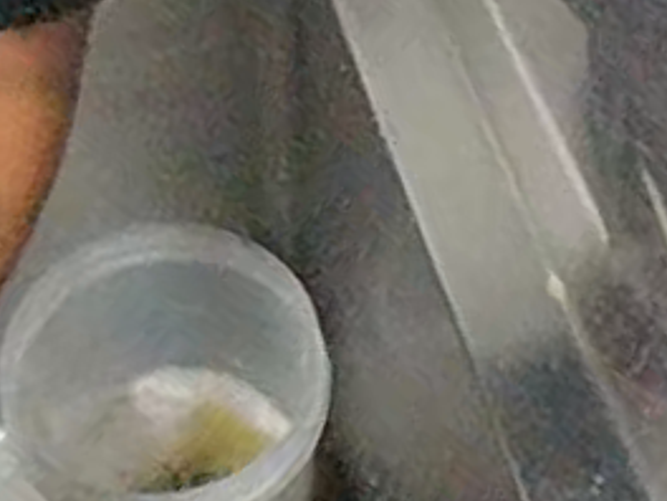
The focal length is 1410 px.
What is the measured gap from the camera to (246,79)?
0.755 meters

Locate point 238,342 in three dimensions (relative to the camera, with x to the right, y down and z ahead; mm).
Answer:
(-59, 57, 875)

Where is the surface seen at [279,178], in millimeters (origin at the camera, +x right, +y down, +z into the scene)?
(-29, -39, 768)

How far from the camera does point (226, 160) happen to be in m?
0.765

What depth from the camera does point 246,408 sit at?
0.862 meters

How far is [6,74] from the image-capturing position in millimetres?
432

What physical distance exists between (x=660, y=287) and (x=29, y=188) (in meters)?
0.211

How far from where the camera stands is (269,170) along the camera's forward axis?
76.7 cm

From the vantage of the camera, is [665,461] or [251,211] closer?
[665,461]

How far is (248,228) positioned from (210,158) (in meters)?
0.044

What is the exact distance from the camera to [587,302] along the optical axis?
1.654 ft

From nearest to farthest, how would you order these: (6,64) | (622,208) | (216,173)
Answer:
(6,64) < (622,208) < (216,173)

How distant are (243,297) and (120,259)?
0.319 ft

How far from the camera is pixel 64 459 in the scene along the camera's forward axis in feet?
2.687

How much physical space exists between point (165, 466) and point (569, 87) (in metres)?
0.389

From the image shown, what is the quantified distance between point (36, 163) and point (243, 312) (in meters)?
0.406

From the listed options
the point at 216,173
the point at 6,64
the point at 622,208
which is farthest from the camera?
the point at 216,173

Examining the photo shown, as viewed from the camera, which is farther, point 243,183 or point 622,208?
point 243,183

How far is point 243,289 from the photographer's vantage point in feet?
2.743

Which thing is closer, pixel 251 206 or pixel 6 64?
pixel 6 64

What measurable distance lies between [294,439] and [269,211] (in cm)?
13.6

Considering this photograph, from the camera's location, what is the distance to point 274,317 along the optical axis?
0.840m

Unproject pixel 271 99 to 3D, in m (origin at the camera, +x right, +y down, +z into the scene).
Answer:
(-0.033, -0.081, 0.760)
